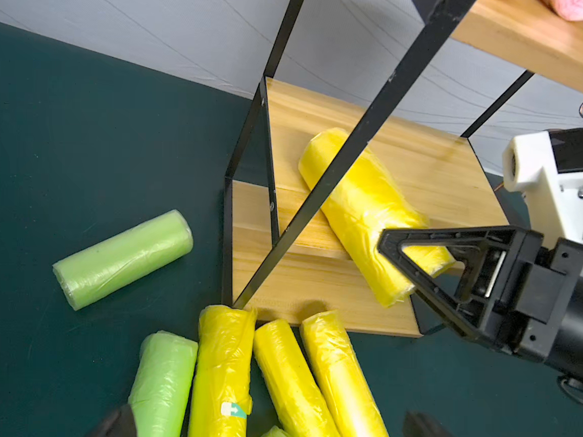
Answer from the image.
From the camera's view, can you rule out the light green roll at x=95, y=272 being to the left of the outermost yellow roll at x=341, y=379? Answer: no
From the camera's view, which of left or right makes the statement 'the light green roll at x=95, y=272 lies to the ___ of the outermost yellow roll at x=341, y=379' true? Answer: left
